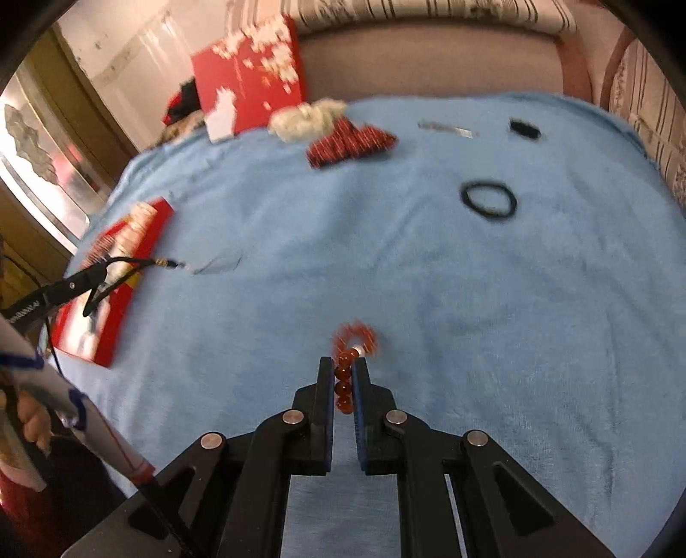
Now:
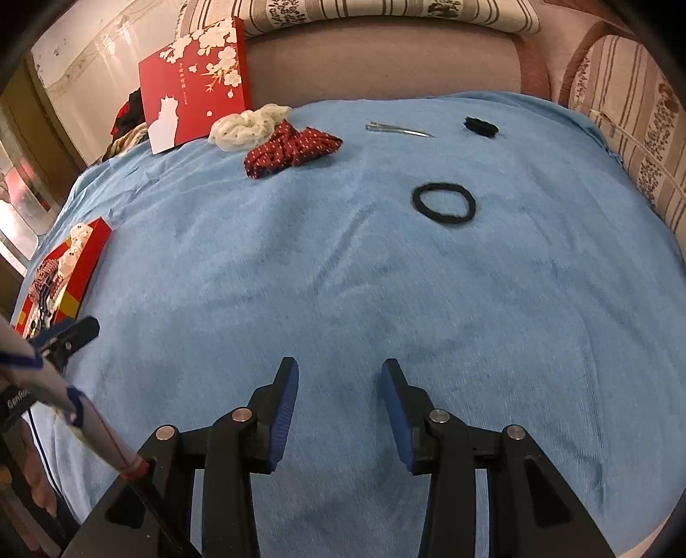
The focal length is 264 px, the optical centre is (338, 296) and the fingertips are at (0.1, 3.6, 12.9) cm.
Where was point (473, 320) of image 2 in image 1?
[509, 307]
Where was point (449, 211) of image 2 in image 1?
[493, 207]
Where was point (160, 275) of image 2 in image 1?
[226, 251]
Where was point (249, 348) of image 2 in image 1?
[314, 317]
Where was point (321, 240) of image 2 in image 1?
[379, 227]
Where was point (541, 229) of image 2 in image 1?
[575, 228]
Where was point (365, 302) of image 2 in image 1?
[417, 282]
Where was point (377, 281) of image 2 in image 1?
[428, 264]
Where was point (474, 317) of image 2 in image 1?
[510, 305]
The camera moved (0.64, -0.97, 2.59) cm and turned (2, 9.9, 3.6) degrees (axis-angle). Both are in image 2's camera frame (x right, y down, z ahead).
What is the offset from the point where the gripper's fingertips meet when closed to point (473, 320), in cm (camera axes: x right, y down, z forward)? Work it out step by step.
Same point in image 1: (509, 307)
Lens distortion: too large to triangulate
Estimated depth ≈ 14.5 cm
Right of the camera ≈ 8.2 cm
Down from the camera ≈ 1.4 cm
From the fingertips = (right, down, depth) - fingertips = (8.2, 1.4, 14.5) - (0.1, 3.6, 12.9) = (8.1, -2.2, 1.6) cm
Between the fingers? no
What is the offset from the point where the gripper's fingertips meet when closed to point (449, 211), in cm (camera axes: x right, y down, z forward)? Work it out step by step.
Same point in image 1: (493, 207)
Lens distortion: too large to triangulate
Estimated depth ≈ 19.3 cm
Right of the camera ≈ 9.0 cm
Down from the camera ≈ -6.9 cm
From the fingertips = (right, down, depth) - fingertips = (9.0, -6.9, 19.3) - (0.1, 3.6, 12.9) = (8.9, -10.5, 6.4) cm
Between the fingers? no
